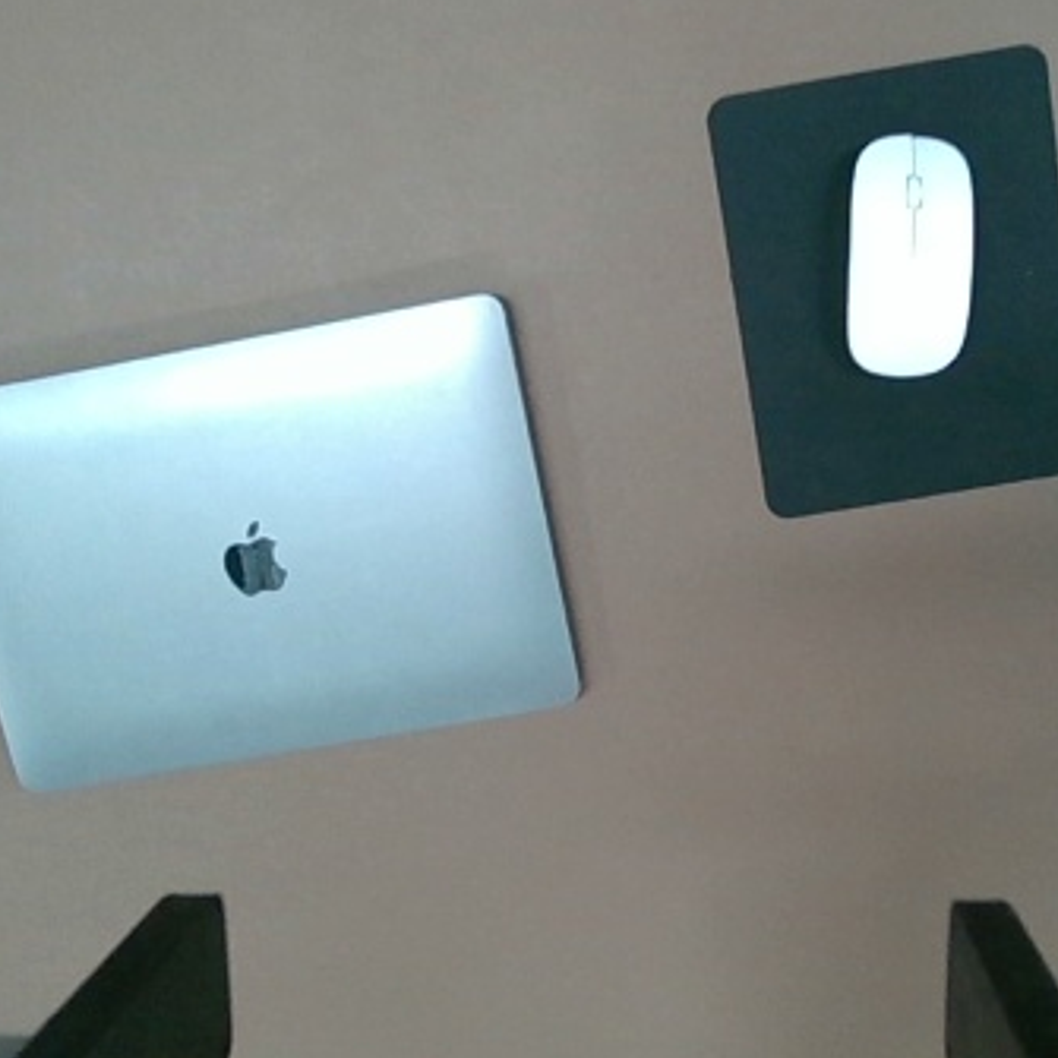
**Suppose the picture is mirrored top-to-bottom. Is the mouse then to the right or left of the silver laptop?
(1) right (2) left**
1

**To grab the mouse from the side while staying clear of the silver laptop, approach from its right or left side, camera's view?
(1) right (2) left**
1

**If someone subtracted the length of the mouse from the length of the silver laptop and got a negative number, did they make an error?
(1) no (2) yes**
2

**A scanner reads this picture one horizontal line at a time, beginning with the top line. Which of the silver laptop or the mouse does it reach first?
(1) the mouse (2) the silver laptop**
1

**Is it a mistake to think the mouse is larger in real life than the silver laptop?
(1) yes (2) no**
1

